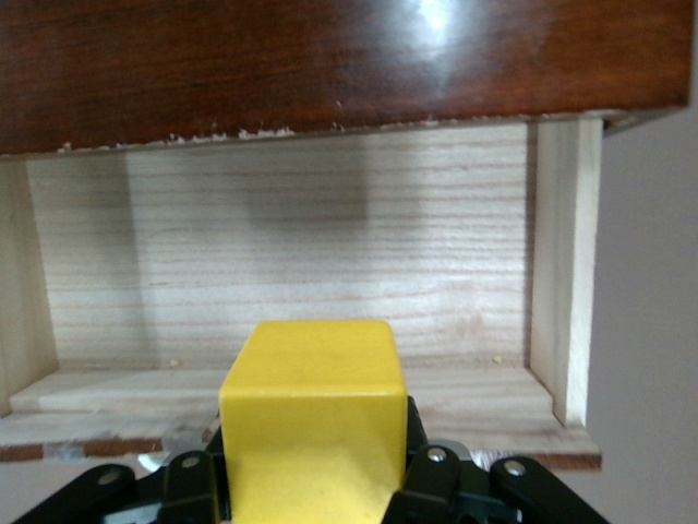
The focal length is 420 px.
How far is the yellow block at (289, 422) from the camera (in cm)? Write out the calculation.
Physical span ≈ 4.9 cm
Edge pixels: (221, 422), (406, 422)
Apparent span = 406 − 221 = 185 px
Distance from the camera = focal length × physical span / apparent span = 420 × 4.9 / 185 = 11.1 cm
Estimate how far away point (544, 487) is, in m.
0.099
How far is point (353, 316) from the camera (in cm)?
25.9
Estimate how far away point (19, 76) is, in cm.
16.5
